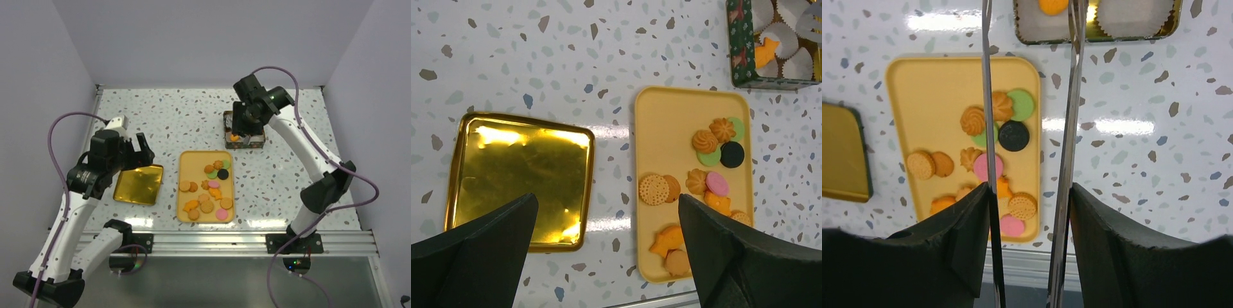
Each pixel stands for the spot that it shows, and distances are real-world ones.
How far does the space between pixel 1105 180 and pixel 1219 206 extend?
0.600ft

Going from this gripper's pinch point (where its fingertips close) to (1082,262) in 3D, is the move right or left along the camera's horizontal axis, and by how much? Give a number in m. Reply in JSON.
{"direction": "right", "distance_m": 0.023}

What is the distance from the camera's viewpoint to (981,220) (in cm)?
11.5

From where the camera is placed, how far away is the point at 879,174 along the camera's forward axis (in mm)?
435

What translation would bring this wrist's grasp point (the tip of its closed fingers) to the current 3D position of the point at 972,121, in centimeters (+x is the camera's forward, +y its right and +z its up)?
(20.3, -8.2, 6.9)

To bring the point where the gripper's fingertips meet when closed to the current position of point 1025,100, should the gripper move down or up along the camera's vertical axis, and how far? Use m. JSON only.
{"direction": "up", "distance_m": 0.095}

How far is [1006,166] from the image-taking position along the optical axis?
1.302ft

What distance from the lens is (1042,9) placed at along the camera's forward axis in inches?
11.50

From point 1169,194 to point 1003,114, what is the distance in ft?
0.92

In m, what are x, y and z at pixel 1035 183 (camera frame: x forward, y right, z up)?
(0.403, 0.006, -0.041)

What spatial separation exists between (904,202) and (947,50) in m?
0.28

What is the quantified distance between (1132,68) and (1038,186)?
0.694 feet

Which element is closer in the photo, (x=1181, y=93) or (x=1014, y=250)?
(x=1181, y=93)

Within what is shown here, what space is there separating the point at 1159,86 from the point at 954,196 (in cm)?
35.3

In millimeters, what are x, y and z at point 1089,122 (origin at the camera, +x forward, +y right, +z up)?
(357, 79, 50)

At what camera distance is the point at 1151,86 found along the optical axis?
329mm

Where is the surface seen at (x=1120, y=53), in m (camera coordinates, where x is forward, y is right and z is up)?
(0.317, 0.111, 0.132)

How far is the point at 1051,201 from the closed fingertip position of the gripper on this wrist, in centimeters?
27.5

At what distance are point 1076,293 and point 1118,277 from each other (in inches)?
19.21

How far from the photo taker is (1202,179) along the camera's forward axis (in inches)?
14.65

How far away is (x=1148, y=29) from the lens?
29.4 centimetres

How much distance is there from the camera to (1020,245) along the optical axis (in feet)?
1.52

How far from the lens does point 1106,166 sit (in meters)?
0.38

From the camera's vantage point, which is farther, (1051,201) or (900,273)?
(1051,201)

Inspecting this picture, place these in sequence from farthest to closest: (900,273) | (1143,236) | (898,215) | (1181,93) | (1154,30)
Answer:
1. (898,215)
2. (1181,93)
3. (1154,30)
4. (1143,236)
5. (900,273)

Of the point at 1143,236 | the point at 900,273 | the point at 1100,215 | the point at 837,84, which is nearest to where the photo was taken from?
the point at 900,273

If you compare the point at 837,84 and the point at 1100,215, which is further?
the point at 837,84
